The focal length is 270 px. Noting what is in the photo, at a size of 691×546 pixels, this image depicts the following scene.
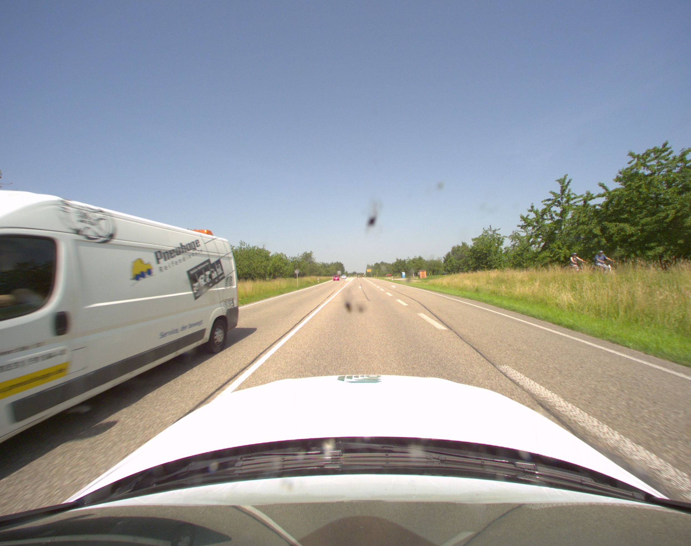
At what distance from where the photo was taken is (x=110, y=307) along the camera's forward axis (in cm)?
306

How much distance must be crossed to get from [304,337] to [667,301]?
9389 mm

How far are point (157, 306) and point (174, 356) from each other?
2.92 feet

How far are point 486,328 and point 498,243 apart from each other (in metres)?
38.4

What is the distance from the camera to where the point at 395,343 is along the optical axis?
5.96 meters

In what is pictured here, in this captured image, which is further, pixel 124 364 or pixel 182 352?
pixel 182 352

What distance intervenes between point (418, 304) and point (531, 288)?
5674 mm

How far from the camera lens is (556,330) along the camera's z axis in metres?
6.61

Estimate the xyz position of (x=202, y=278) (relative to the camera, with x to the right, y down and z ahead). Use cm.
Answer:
(-265, 10, 510)

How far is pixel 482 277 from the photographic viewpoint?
850 inches

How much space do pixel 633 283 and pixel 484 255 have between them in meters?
32.9

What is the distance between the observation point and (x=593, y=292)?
362 inches

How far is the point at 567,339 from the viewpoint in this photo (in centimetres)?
576

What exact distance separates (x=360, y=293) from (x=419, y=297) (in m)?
6.77

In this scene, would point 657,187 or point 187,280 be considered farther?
point 657,187

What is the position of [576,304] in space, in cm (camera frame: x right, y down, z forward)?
(884, 118, 991)

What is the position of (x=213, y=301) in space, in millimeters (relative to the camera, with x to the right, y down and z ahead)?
(-2581, 559, 5381)

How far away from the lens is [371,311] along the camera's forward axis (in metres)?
11.3

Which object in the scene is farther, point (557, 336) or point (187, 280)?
point (557, 336)

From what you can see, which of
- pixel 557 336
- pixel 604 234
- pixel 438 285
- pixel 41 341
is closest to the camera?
pixel 41 341

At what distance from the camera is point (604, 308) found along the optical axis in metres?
8.47

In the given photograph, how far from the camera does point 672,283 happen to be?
804cm

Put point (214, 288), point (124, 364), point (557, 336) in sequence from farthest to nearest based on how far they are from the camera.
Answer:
point (557, 336) > point (214, 288) > point (124, 364)
